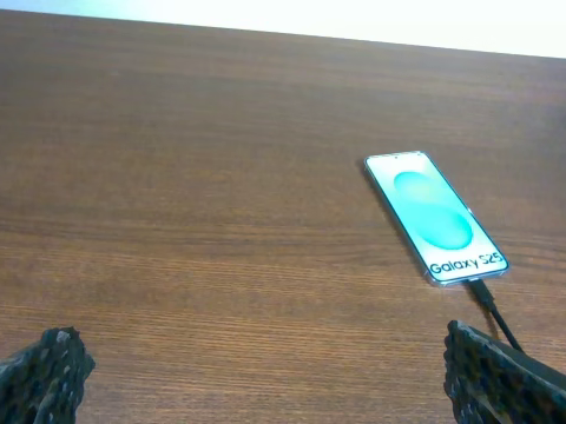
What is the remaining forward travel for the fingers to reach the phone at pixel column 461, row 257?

190 mm

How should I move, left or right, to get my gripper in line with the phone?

right

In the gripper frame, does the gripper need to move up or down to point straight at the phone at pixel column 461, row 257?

down

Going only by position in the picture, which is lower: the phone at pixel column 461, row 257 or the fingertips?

the fingertips

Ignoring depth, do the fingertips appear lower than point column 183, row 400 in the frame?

no

